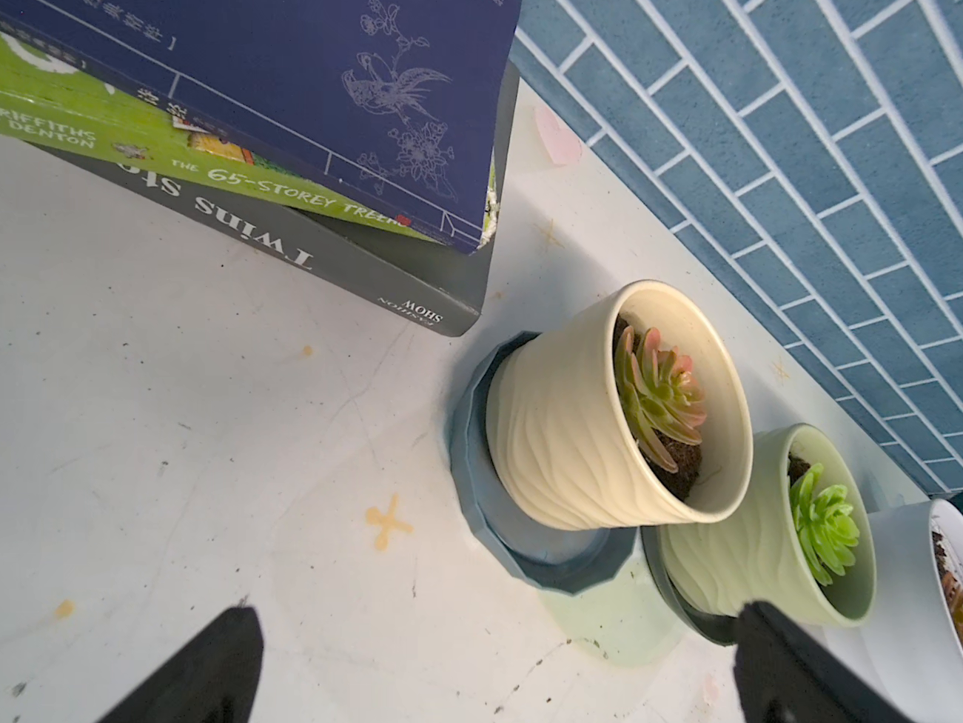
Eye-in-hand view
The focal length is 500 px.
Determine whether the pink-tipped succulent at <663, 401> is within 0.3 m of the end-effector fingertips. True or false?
True.
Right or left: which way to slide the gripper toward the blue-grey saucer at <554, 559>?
Right.
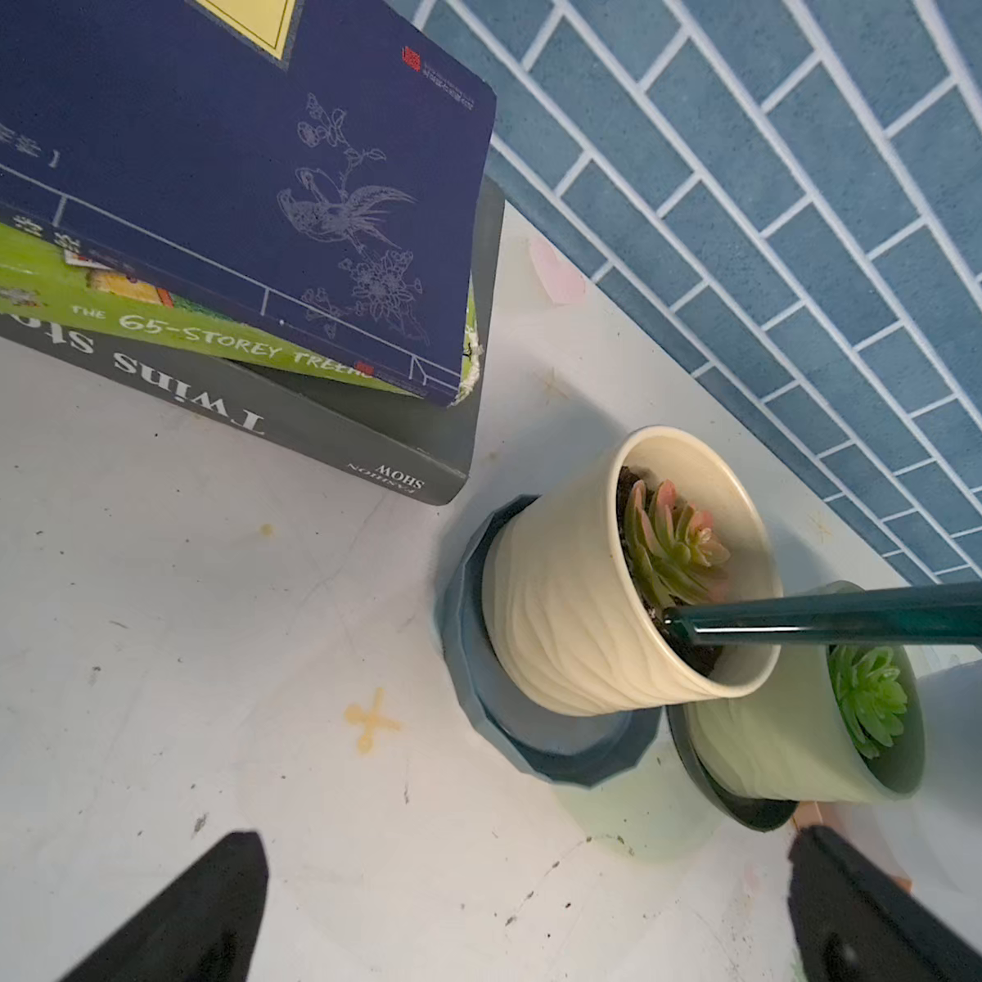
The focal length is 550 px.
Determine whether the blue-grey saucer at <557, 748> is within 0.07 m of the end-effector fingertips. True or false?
False.
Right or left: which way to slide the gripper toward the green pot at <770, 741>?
Right.
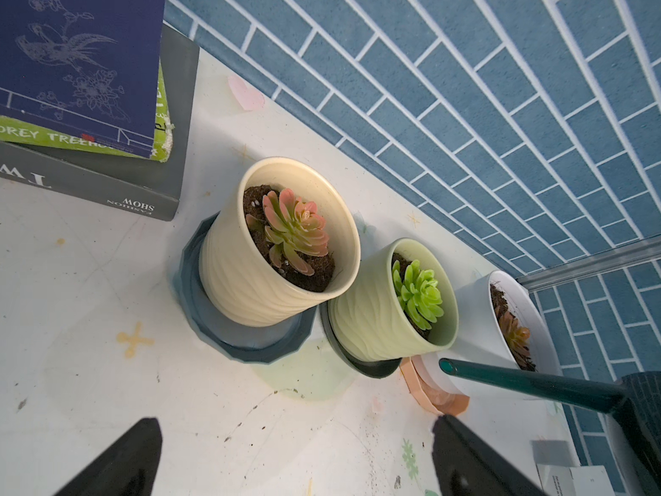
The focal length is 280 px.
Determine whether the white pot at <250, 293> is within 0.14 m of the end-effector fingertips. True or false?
True.
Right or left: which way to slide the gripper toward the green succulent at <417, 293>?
Right.
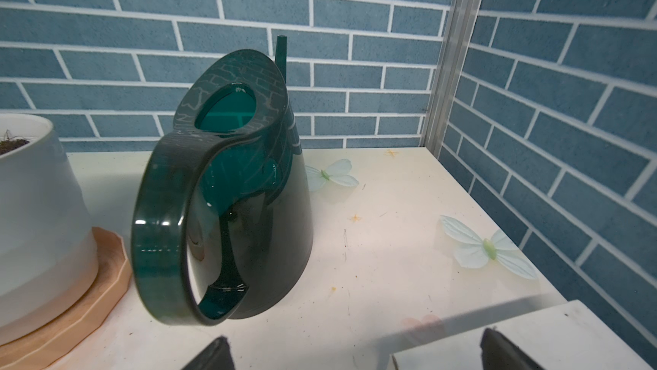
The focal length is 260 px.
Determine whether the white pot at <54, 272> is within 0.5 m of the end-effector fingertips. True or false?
True.
